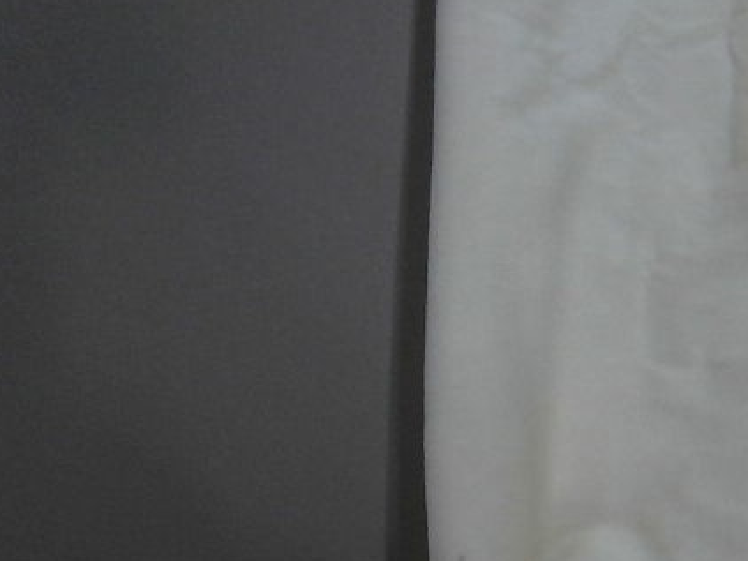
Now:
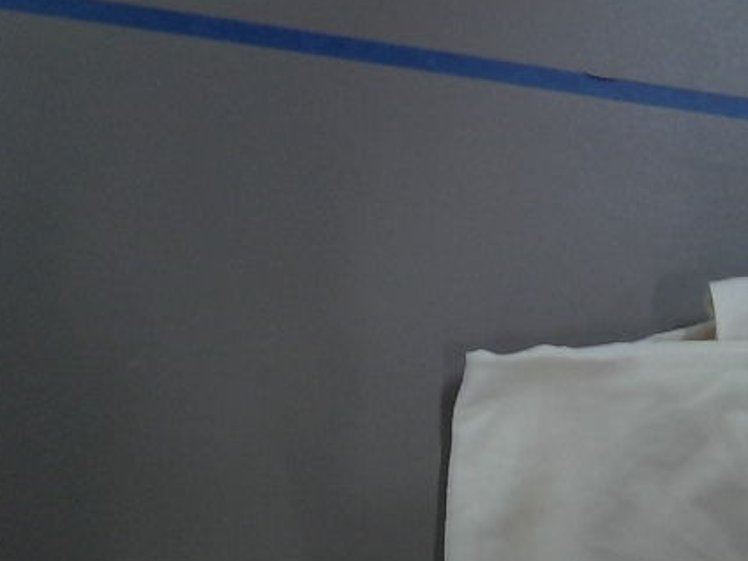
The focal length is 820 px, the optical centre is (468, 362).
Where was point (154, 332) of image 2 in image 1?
out of view
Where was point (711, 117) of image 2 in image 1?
out of view
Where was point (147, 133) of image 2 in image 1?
out of view
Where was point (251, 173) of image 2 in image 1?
out of view
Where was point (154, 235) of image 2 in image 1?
out of view
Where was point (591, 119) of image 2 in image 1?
out of view
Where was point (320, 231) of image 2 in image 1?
out of view
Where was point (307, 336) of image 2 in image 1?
out of view
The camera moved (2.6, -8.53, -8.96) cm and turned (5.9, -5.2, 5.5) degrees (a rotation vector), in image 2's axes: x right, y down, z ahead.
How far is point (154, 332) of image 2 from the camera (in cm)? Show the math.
Match in image 1: out of view, so can't triangulate
Depth by eye ≈ 28.6 cm
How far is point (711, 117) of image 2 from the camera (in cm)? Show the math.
Match in image 1: out of view, so can't triangulate
Depth by eye ≈ 33.2 cm
